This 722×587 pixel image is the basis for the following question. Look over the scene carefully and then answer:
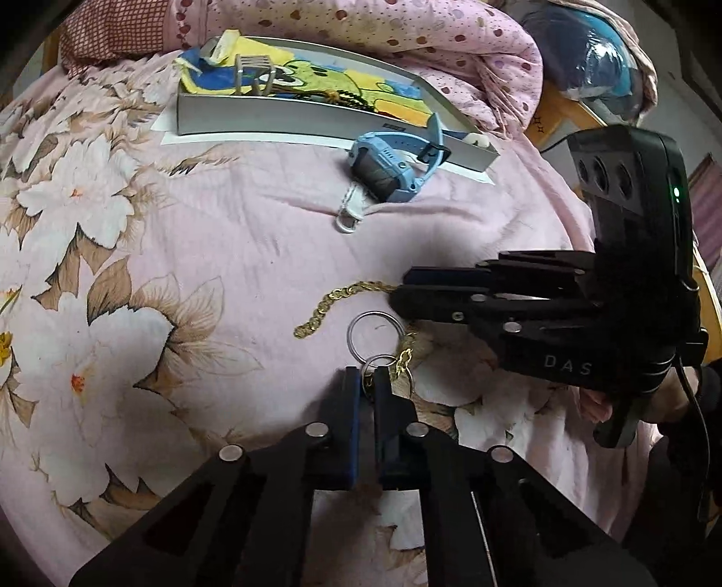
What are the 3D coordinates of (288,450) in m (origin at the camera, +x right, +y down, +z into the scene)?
(-0.020, 0.040, 0.067)

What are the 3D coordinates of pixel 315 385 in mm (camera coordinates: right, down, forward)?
(-19, 32, 106)

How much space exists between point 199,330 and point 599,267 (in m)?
0.205

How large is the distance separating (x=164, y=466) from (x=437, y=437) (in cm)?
9.2

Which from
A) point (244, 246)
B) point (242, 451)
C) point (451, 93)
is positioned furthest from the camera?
point (451, 93)

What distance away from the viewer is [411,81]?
14.24 inches

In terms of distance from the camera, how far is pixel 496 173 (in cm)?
31.7

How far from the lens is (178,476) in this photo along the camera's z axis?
6.5 cm

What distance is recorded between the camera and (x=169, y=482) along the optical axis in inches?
2.46

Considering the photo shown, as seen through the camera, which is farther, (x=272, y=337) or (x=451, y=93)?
(x=451, y=93)

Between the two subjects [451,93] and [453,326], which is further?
[451,93]

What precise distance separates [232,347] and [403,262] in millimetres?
108

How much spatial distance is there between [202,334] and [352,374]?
0.204 ft

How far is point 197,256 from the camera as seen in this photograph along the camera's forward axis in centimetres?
10.9

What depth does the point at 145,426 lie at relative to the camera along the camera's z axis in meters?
0.068

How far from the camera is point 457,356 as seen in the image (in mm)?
144

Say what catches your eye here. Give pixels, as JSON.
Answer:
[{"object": "gold chain", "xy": [331, 299]}, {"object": "rolled pink quilt", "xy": [361, 28]}]

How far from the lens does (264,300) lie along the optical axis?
114mm
